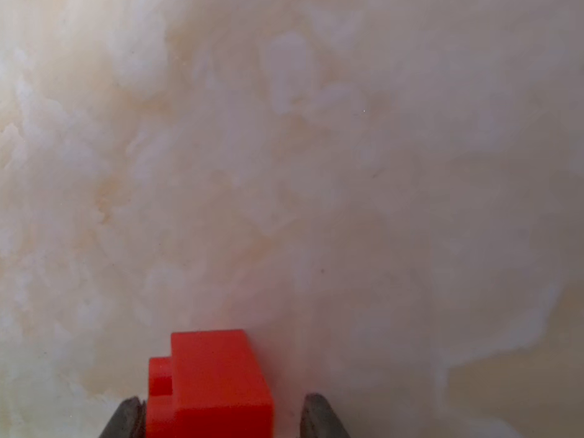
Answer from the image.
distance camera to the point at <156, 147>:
0.117 m
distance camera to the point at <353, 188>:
0.094 m
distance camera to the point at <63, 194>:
0.139 m
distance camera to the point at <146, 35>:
0.113 m
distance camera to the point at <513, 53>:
0.079 m
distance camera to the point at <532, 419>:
0.087 m
